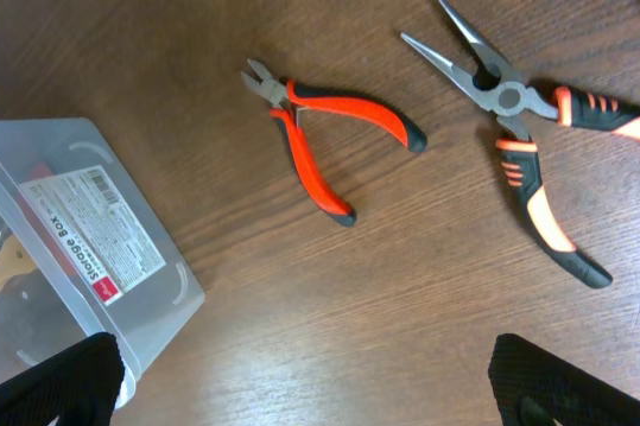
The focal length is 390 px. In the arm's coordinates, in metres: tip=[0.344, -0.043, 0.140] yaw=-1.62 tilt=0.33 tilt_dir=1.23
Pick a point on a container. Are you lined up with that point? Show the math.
Container: at (58, 267)
Where the gripper would land: (385, 192)
Gap right in the picture ≈ -0.159 m
Gap up in the picture ≈ -0.031 m
Picture right, in the arm's axes = (cos(yaw), sin(yaw)) = (cos(-1.62), sin(-1.62)) = (-0.049, -0.999)
Picture up, in the arm's axes = (-sin(yaw), cos(yaw)) = (0.999, -0.049)
Move = gap right × picture right + gap up × picture up = -0.159 × (-0.049, -0.999) + (-0.031) × (0.999, -0.049) = (-0.023, 0.160) m
New position = tip + move = (0.344, -0.043) + (-0.023, 0.160) = (0.321, 0.117) m
Distance to move = √((-0.023)² + 0.160²) = 0.162 m
Lined up (within 0.02 m)? 0.162 ≥ 0.02, so no
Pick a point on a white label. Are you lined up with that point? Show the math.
White label: at (76, 199)
Where the gripper would land: (385, 192)
Gap right in the picture ≈ -0.179 m
Gap up in the picture ≈ -0.006 m
Picture right, in the arm's axes = (cos(yaw), sin(yaw)) = (cos(-1.62), sin(-1.62)) = (-0.049, -0.999)
Picture up, in the arm's axes = (-sin(yaw), cos(yaw)) = (0.999, -0.049)
Move = gap right × picture right + gap up × picture up = -0.179 × (-0.049, -0.999) + (-0.006) × (0.999, -0.049) = (0.003, 0.179) m
New position = tip + move = (0.344, -0.043) + (0.003, 0.179) = (0.347, 0.136) m
Distance to move = √(0.003² + 0.179²) = 0.179 m
Lined up (within 0.02 m)? 0.179 ≥ 0.02, so no
